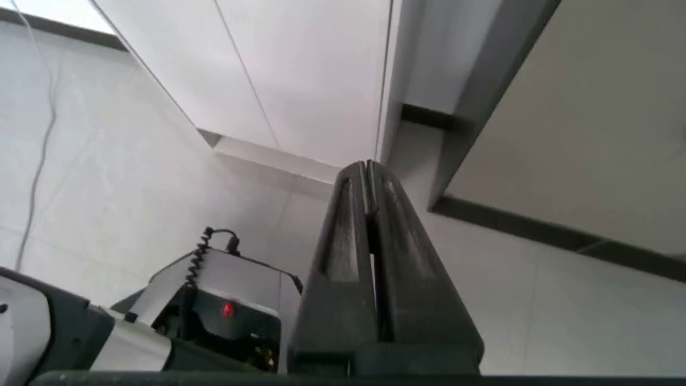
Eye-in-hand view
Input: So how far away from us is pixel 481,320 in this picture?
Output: 87.9 centimeters
